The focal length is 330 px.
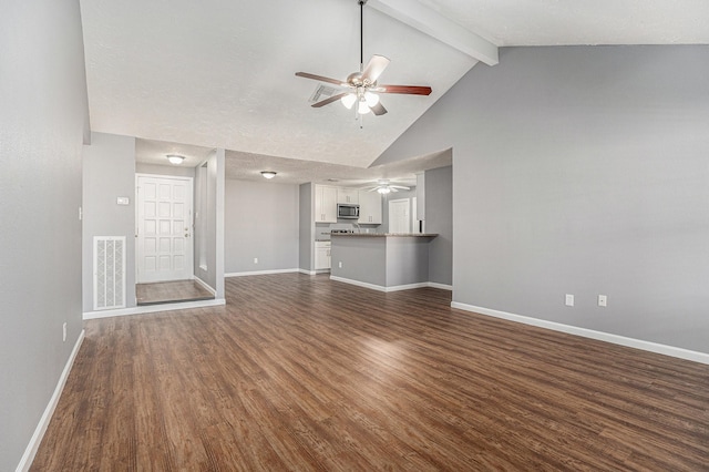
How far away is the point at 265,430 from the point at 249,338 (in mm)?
1819

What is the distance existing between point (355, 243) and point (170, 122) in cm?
408

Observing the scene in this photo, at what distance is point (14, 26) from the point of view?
4.62 feet

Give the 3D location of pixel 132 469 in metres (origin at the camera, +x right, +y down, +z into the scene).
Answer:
(-1.10, 1.16, 1.64)

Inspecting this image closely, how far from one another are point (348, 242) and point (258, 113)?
11.5ft

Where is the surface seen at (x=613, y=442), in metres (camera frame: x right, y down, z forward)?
(1.44, 1.15, 1.84)

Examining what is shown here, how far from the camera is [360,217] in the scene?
10.1 metres

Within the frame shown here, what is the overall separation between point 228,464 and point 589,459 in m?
1.85

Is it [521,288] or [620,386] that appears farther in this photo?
[521,288]

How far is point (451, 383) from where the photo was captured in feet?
8.39

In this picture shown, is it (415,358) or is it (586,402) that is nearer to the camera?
(586,402)

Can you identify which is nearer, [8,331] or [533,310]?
[8,331]

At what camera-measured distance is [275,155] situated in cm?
598

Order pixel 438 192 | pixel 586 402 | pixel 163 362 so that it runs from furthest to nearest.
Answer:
pixel 438 192 → pixel 163 362 → pixel 586 402

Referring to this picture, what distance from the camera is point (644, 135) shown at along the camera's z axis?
10.8 feet

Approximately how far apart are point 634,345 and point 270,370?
356 centimetres

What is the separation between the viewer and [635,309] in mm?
3338

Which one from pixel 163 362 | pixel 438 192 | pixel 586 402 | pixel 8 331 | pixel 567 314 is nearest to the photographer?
pixel 8 331

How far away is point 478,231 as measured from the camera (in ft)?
15.7

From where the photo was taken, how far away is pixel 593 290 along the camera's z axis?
142 inches

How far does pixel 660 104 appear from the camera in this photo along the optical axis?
3191mm

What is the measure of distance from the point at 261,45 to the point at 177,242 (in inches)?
208

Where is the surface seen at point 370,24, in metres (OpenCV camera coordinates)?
(0.18, -2.40, 3.77)
